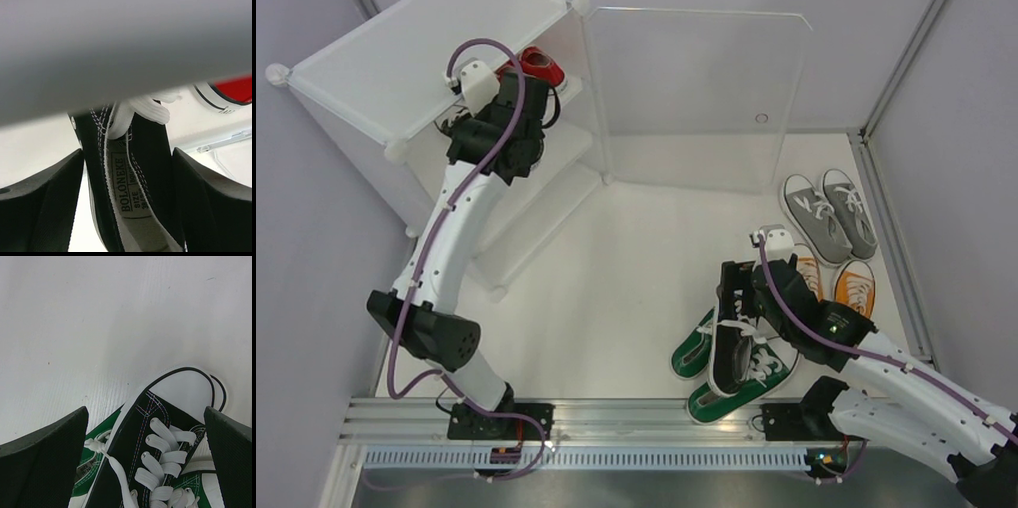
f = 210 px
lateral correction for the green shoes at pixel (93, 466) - 6.2 centimetres to the left.
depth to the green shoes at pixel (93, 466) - 24.2 centimetres.
